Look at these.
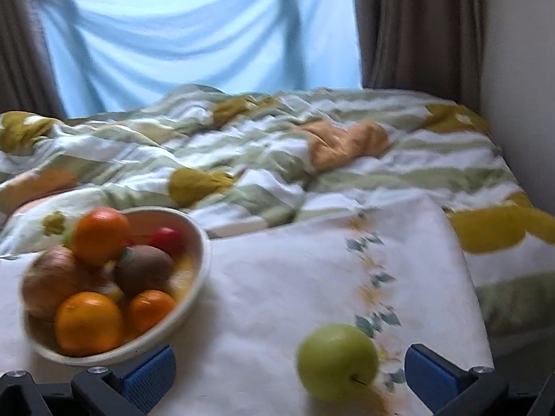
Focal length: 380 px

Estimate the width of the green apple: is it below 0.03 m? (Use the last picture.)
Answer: No.
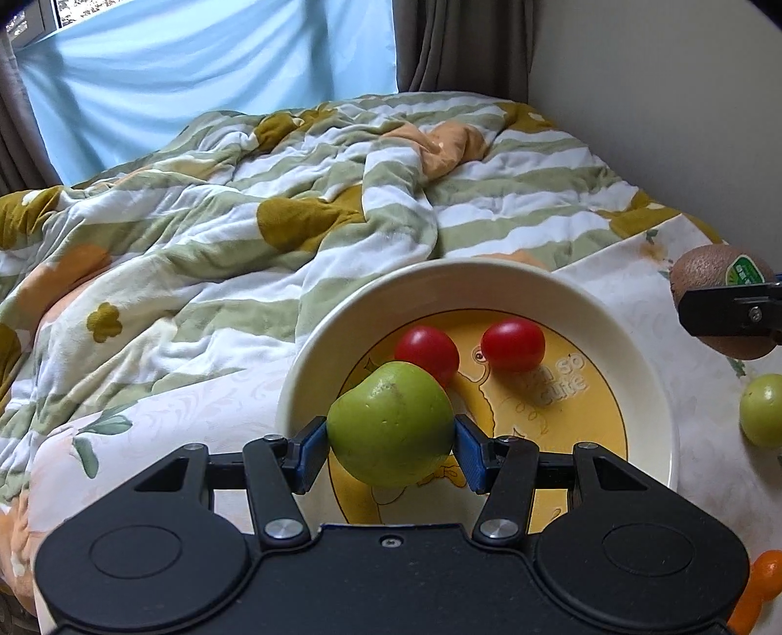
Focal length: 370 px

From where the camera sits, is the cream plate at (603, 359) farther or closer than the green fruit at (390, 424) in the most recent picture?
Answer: farther
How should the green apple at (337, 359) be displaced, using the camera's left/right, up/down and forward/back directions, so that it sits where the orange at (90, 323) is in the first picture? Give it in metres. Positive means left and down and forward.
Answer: (0.18, -0.01, 0.04)
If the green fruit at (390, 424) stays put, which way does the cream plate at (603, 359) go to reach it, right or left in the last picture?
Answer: left
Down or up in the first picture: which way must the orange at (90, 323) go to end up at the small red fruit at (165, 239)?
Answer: up
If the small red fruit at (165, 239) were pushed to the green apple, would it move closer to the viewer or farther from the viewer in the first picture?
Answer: closer
